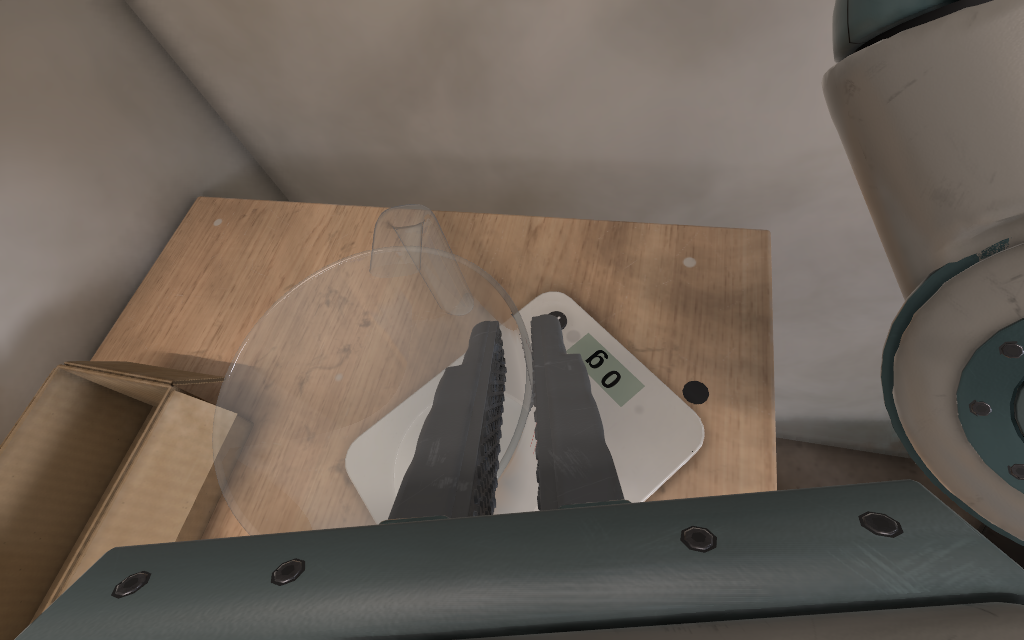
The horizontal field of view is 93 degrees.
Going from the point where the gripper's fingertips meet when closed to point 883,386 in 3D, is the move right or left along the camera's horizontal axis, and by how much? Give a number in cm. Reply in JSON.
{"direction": "right", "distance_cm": 12.3}

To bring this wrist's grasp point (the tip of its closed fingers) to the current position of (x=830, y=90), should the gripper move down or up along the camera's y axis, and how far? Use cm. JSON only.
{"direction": "up", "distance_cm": 9.1}

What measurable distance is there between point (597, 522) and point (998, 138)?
0.491 ft

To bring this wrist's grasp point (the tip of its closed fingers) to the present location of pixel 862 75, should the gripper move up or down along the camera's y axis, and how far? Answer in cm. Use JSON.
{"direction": "up", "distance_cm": 8.7}

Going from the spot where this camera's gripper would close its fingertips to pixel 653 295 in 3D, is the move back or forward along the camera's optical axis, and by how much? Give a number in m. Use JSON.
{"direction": "forward", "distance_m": 0.199}

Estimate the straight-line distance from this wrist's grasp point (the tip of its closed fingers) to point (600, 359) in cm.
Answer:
17.4

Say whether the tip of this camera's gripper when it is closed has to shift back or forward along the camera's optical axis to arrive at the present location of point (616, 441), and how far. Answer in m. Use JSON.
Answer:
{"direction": "forward", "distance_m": 0.129}

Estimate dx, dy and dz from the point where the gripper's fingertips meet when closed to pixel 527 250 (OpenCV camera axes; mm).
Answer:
(12, -75, 244)

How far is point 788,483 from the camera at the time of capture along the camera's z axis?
43.67 inches

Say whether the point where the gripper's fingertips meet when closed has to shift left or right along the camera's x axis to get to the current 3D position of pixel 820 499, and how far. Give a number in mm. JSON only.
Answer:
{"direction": "right", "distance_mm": 42}

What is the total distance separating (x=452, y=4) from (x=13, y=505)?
503 millimetres

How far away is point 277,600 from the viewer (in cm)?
6.6

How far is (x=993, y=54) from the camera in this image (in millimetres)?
125

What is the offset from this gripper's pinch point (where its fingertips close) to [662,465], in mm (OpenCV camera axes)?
(98, 87, 117)

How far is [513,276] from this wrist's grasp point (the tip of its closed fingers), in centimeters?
23.8

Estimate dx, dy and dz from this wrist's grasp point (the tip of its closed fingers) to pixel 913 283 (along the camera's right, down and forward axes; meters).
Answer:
(0.129, -0.022, -0.048)

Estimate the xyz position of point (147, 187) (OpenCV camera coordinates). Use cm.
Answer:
(-38.9, -14.1, 51.9)

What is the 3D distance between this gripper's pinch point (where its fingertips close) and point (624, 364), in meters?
0.177

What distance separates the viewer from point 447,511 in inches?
3.70

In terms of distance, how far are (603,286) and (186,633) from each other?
38.3 centimetres
